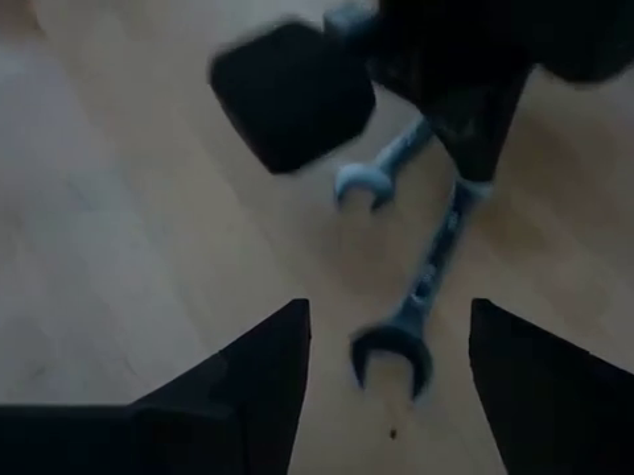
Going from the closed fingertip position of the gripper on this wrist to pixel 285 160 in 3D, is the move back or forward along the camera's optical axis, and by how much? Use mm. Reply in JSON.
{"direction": "forward", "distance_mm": 30}

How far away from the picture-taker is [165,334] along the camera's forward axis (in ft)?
0.56

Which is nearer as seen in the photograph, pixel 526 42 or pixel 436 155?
pixel 526 42

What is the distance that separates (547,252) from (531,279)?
18 millimetres

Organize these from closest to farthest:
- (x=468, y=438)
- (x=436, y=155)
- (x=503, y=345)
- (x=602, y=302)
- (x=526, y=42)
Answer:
(x=503, y=345)
(x=526, y=42)
(x=468, y=438)
(x=602, y=302)
(x=436, y=155)

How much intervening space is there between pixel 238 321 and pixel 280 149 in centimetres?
7.5

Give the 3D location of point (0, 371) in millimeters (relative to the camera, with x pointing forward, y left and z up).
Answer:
(161, 114, -48)

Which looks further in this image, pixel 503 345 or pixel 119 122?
pixel 119 122

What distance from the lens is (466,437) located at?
15.3 centimetres

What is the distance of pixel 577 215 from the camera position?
0.21 meters

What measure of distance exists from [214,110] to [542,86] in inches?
7.91

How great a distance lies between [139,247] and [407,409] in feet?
0.42

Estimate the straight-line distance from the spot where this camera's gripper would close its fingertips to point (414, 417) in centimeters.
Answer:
7.0

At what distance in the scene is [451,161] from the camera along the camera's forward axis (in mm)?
225

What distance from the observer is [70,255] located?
18.8 centimetres

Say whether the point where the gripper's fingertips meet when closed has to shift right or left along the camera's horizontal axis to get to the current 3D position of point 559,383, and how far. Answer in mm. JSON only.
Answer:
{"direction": "right", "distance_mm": 19}

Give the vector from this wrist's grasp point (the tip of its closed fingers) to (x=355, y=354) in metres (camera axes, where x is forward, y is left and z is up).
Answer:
(0.060, 0.002, -0.027)

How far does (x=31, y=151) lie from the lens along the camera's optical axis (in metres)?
0.22

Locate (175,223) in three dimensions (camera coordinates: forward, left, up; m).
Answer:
(0.198, 0.063, 0.006)

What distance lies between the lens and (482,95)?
0.546ft

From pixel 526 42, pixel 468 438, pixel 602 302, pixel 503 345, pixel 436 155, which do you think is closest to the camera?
pixel 503 345

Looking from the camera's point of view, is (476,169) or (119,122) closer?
(476,169)

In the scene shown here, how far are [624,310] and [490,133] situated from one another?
0.10 meters

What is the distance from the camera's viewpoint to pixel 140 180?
0.21 metres

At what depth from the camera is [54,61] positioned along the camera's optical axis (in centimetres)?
25.3

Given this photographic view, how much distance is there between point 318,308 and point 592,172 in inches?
6.71

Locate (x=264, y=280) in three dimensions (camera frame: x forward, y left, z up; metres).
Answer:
(0.184, 0.022, -0.018)
